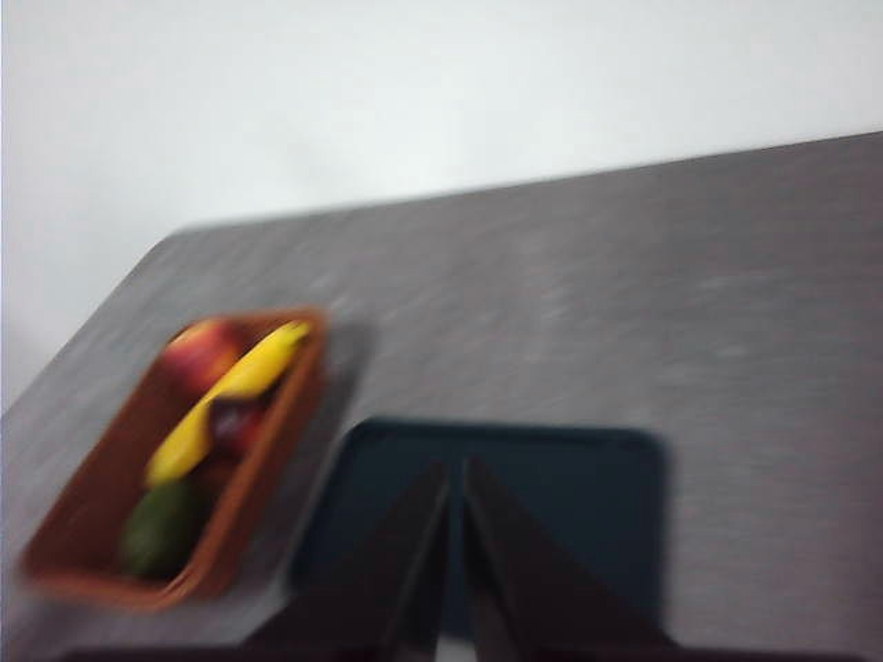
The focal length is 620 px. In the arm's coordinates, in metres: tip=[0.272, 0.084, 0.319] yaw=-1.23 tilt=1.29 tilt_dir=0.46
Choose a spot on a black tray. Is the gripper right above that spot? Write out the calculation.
Black tray: at (553, 483)
Spot straight below the gripper: below the picture
Error right in the picture ~ -0.033 m
Error up in the picture ~ 0.204 m
Picture right, in the arm's axes = (cos(yaw), sin(yaw)) = (cos(-1.23), sin(-1.23)) = (0.334, -0.942)
Picture up, in the arm's axes = (-sin(yaw), cos(yaw)) = (0.942, 0.334)
Move = error right * picture right + error up * picture up = -0.033 * (0.334, -0.942) + 0.204 * (0.942, 0.334) = (0.181, 0.099) m
Target = tip + move = (0.272, 0.084) + (0.181, 0.099) = (0.453, 0.183) m
Distance to move = sqrt(0.181**2 + 0.099**2) = 0.206 m
Lined up (within 0.02 m)? 0.206 >= 0.02, so no
